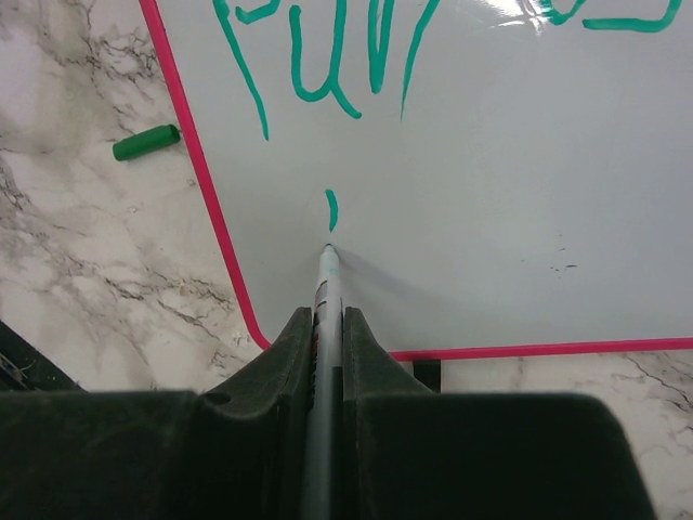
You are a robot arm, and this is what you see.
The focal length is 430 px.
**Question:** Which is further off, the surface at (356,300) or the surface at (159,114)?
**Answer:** surface at (159,114)

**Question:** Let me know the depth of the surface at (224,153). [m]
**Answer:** 0.172

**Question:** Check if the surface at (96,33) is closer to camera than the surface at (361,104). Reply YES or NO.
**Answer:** NO.

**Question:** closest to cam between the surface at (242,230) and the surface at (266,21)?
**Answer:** surface at (266,21)

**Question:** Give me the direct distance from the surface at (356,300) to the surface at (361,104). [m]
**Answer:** 0.086

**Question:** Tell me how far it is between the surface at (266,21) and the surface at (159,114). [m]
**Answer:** 0.159

